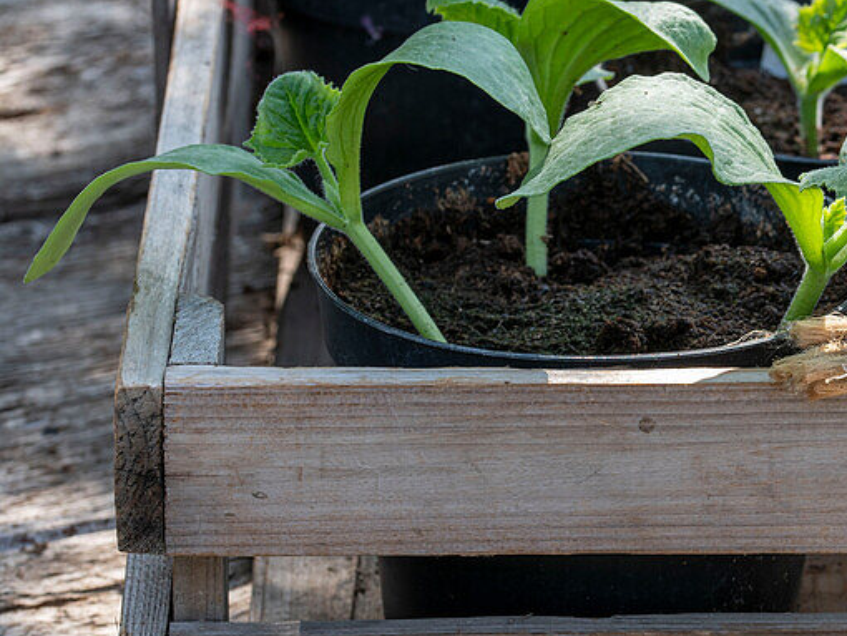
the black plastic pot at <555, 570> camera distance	68.6cm.
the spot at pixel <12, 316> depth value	92.6cm.
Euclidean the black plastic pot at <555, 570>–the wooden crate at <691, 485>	4.6cm.
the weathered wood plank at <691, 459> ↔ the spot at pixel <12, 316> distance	33.8cm.
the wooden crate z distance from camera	65.9cm.
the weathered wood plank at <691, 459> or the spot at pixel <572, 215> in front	The weathered wood plank at <691, 459>.
